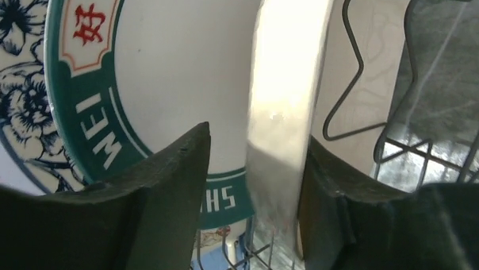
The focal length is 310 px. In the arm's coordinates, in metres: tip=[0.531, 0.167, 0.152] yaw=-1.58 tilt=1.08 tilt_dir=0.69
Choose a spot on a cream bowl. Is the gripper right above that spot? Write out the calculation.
Cream bowl: pixel (293, 79)
Where the gripper would land: (347, 111)
Error right in the picture ≈ 0.046 m, ignoring height (the point only appears left of the landing spot because of the viewpoint)
Error up in the picture ≈ 0.028 m
Picture right, in the arm's axes = (cos(yaw), sin(yaw)) = (cos(-1.58), sin(-1.58)) = (-0.009, -1.000)
Picture up, in the arm's axes = (-sin(yaw), cos(yaw)) = (1.000, -0.009)
Move = error right × picture right + error up × picture up = 0.046 × (-0.009, -1.000) + 0.028 × (1.000, -0.009) = (0.028, -0.046) m
Goal = tip + move = (0.531, 0.167) + (0.028, -0.046) = (0.559, 0.121) m
Distance to move = √(0.028² + (-0.046)²) = 0.054 m
Lined up (within 0.02 m)? 0.054 ≥ 0.02, so no
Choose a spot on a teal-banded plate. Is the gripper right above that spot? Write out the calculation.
Teal-banded plate: pixel (182, 39)
Where the gripper would land: (347, 111)
Error right in the picture ≈ -0.023 m
Error up in the picture ≈ 0.044 m
Picture right, in the arm's axes = (cos(yaw), sin(yaw)) = (cos(-1.58), sin(-1.58)) = (-0.009, -1.000)
Picture up, in the arm's axes = (-sin(yaw), cos(yaw)) = (1.000, -0.009)
Move = error right × picture right + error up × picture up = -0.023 × (-0.009, -1.000) + 0.044 × (1.000, -0.009) = (0.044, 0.023) m
Goal = tip + move = (0.531, 0.167) + (0.044, 0.023) = (0.575, 0.190) m
Distance to move = √(0.044² + 0.023²) = 0.050 m
Lined up (within 0.02 m)? 0.050 ≥ 0.02, so no
